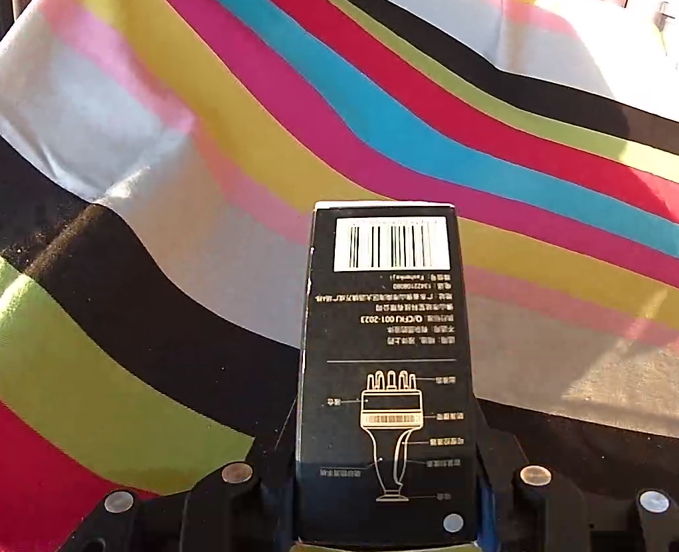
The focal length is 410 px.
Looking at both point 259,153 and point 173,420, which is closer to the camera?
point 173,420

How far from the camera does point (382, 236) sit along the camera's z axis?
0.357ft

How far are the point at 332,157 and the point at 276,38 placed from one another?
0.100 m

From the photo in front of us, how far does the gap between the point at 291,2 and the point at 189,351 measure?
0.278 m

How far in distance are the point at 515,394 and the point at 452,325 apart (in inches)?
3.60

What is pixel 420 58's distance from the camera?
352 millimetres

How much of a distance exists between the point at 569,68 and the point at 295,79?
28.8 centimetres

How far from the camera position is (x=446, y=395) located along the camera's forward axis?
0.292 ft

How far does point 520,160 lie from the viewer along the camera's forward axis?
1.045 feet

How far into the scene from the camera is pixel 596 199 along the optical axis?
28.9 cm

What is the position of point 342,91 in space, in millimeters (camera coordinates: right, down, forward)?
(0, -136, 281)

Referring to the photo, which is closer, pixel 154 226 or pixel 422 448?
pixel 422 448

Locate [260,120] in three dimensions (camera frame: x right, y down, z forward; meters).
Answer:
(-0.049, -0.093, 0.231)

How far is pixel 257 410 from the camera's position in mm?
153

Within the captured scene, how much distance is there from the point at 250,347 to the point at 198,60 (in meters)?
0.164

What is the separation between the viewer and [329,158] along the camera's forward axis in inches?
10.20

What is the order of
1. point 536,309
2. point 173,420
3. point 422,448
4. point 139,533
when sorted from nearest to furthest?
point 139,533 < point 422,448 < point 173,420 < point 536,309

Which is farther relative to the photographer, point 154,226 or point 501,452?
point 154,226

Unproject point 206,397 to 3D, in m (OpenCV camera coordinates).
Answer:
(-0.054, 0.048, 0.154)

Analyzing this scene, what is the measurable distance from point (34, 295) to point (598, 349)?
10.08 inches

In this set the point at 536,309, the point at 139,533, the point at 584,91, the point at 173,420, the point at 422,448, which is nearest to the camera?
the point at 139,533

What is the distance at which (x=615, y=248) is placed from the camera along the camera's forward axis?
0.245 m

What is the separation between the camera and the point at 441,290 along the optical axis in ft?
0.332
